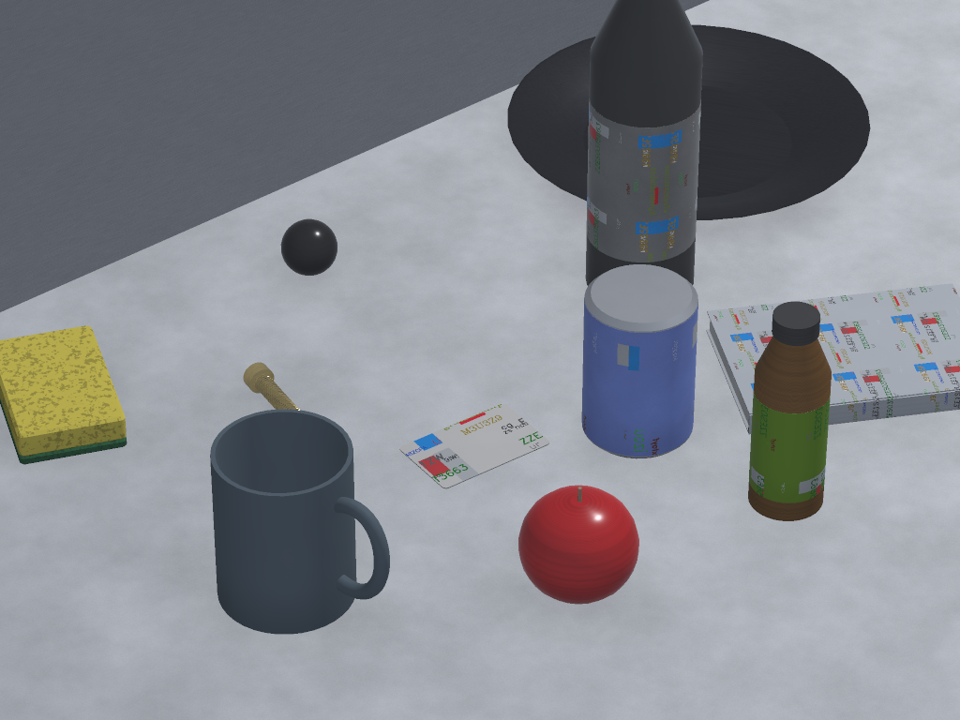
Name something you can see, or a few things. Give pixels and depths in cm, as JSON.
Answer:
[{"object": "ball", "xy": [308, 247], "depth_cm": 267.4}, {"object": "can", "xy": [639, 361], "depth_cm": 247.9}]

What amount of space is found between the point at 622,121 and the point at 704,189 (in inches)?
8.46

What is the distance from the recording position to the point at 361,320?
8.719 ft

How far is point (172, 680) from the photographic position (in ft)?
7.718

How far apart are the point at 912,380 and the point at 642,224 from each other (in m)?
0.214

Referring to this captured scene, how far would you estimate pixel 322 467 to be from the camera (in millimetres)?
2408

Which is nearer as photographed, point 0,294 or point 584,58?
point 584,58

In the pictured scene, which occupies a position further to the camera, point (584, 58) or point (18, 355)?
point (584, 58)

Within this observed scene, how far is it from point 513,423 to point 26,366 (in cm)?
32.8

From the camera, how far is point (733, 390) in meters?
2.590

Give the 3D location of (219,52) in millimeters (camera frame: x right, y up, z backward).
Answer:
(-299, 353, -4422)

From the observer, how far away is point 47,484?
250.9 centimetres

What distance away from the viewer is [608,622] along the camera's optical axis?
2396mm

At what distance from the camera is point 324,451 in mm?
2399

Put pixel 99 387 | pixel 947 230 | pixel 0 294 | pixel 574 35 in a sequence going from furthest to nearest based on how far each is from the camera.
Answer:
1. pixel 574 35
2. pixel 0 294
3. pixel 947 230
4. pixel 99 387

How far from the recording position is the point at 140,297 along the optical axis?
267.9cm

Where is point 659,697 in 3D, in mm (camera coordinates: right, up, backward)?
(109, -206, -2339)

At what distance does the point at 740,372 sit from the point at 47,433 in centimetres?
46.4
